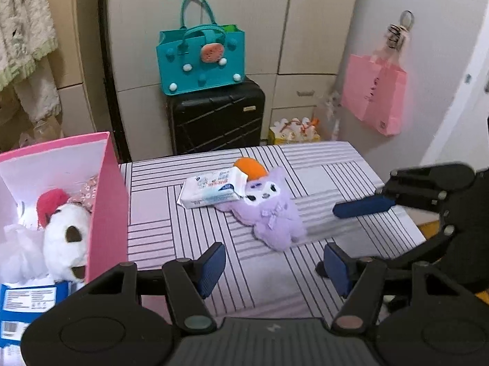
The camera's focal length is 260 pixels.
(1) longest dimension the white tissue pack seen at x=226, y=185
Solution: Around 9.1 cm.
